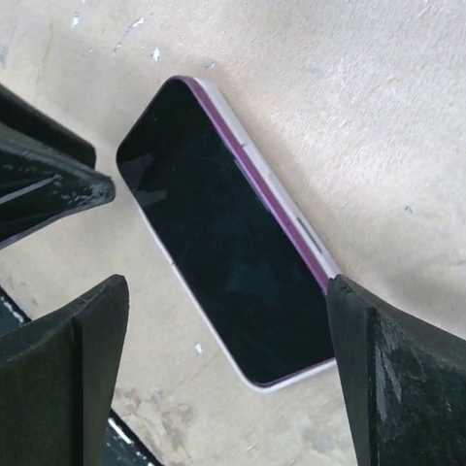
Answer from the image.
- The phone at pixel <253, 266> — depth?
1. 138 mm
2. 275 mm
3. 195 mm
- 3.
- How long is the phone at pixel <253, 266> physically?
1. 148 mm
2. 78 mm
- 1.
